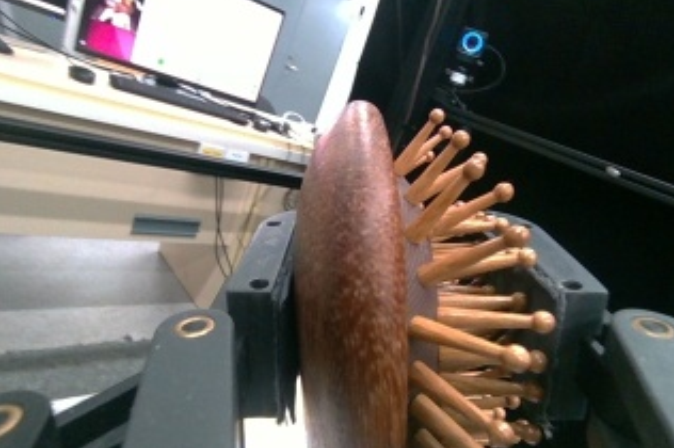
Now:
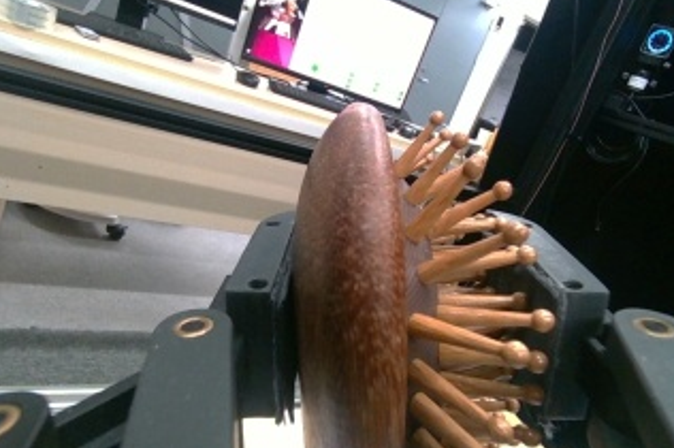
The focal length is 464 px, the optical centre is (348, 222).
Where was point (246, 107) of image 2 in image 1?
[86, 106]
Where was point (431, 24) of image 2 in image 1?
[280, 18]
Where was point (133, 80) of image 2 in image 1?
out of view
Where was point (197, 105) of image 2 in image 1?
[19, 105]
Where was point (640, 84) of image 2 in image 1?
[460, 79]
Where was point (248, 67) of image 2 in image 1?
[85, 59]
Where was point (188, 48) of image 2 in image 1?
[10, 38]
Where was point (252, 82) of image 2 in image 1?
[87, 77]
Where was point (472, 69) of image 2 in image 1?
[337, 57]
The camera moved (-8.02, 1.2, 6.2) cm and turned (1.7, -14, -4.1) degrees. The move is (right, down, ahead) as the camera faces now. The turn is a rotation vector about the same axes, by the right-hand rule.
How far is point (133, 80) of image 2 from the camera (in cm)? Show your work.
Match in image 1: out of view, so can't triangulate
Estimated depth ≈ 103.9 cm
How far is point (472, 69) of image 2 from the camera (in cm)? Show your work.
Match in image 1: (337, 57)
Lens distortion: small
Without the rotation = (337, 57) rotated by (-1.7, 14, 4.1) degrees = (463, 72)
Shift in x = 463 − 472 = -9 px, too small to triangulate
Estimated depth ≈ 497.7 cm
